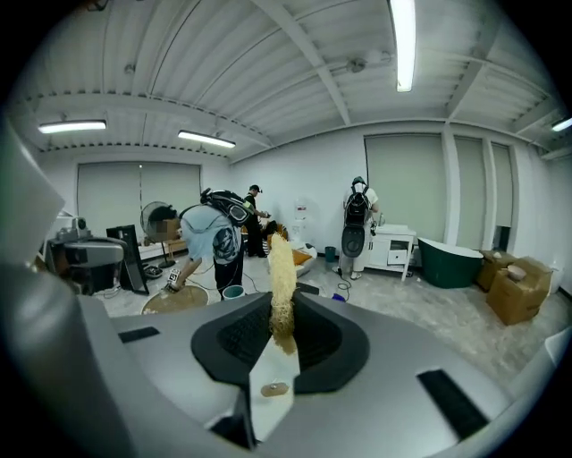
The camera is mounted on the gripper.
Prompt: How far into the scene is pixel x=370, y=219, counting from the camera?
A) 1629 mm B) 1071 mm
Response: A

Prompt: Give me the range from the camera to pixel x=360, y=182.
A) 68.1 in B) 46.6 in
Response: A

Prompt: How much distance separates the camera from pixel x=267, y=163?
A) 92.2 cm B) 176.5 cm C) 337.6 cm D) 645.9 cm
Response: C

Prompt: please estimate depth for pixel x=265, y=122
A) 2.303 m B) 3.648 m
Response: A

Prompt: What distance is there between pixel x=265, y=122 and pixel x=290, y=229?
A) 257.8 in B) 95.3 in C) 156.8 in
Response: B

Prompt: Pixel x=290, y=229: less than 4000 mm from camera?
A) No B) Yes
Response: B

